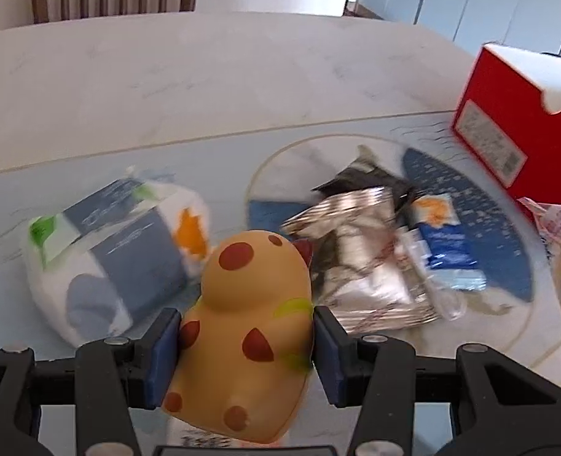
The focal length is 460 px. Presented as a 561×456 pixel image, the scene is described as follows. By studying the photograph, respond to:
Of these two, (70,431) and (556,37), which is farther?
(556,37)

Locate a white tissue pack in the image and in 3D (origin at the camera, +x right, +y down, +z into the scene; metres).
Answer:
[115, 254], at (-0.086, 0.014, 0.231)

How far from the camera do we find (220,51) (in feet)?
1.702

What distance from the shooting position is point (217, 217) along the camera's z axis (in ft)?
1.077

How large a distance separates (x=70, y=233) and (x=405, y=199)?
236mm

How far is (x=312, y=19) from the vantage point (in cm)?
66.0

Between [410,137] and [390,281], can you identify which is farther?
[410,137]

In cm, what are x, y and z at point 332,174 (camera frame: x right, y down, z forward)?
(4.4, -4.5, 39.0)

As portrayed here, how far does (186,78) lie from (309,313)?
38.1 centimetres

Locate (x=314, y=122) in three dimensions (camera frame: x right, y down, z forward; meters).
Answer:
(0.034, -0.103, 0.444)

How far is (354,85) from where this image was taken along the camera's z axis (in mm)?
523

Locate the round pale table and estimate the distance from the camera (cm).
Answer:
(127, 94), 42.0 cm

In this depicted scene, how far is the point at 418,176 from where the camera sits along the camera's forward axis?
41.5cm

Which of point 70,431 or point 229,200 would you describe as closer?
point 70,431

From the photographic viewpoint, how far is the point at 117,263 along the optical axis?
23.1cm

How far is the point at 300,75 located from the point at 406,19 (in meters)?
2.605

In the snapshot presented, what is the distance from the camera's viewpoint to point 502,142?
0.423m

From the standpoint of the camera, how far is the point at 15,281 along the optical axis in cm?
25.4

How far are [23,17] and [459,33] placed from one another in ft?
7.444
